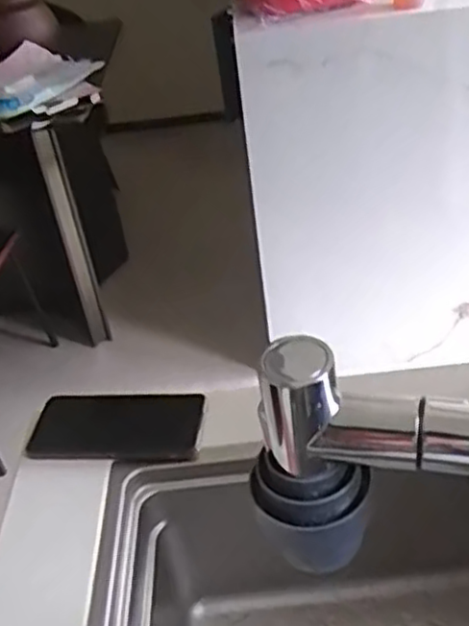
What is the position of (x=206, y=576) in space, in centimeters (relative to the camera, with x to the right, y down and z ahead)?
(-2.9, 27.0, 75.3)

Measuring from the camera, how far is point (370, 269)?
181.5 centimetres

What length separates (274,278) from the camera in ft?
5.83

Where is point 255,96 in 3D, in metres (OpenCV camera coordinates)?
(0.043, -0.449, 1.491)

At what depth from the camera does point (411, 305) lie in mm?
1863

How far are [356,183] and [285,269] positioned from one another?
266 millimetres

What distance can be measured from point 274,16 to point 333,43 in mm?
133

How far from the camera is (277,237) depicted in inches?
68.01

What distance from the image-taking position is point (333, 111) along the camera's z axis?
5.123 ft

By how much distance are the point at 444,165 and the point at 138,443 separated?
4.035 feet

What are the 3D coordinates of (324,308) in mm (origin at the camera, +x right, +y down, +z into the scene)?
(229, -11, 1838)

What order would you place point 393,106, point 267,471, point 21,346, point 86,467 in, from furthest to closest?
point 21,346 > point 393,106 > point 86,467 > point 267,471

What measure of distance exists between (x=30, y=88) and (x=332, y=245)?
0.78 m

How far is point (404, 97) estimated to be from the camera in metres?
1.57

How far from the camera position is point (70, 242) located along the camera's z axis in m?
2.03

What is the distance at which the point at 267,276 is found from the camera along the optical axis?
1768mm

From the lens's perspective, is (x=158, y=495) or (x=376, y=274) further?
(x=376, y=274)

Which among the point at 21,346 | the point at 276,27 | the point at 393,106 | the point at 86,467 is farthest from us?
the point at 21,346

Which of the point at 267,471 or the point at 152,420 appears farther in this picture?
the point at 152,420

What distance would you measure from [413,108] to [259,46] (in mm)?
395

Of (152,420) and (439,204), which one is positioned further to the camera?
(439,204)

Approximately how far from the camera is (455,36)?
4.833ft

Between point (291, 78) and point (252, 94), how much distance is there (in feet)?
0.29
